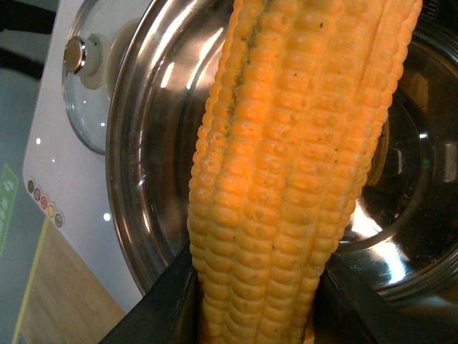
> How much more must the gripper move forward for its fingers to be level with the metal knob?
27.8 cm more.
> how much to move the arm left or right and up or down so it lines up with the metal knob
Slide 18.0 cm left and 2.7 cm up.
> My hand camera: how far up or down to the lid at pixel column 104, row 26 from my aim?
Go 5.2 cm up.
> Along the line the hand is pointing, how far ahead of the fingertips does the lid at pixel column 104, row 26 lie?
36.8 cm or so.
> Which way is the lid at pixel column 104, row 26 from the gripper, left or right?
Easy: left.
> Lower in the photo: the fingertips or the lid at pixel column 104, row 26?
The fingertips are lower in the photo.
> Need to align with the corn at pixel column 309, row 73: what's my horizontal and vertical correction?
Shift it 1.0 cm right and 5.8 cm up.
